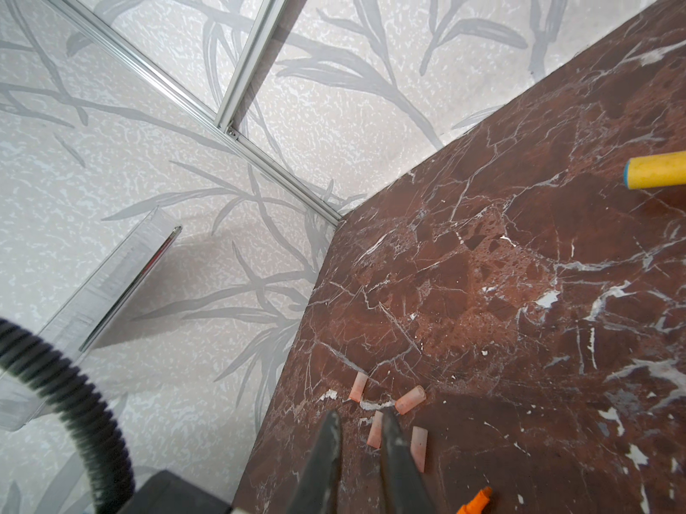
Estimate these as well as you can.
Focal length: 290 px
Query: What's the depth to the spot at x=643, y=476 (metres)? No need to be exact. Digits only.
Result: 0.17
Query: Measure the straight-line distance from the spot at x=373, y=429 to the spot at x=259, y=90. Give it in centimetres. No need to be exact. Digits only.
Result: 68
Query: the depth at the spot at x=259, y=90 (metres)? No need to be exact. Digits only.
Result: 0.68
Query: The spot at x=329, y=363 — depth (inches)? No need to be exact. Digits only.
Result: 20
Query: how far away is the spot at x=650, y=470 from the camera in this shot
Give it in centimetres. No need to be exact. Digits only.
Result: 17
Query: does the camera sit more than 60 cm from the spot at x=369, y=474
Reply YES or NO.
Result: NO
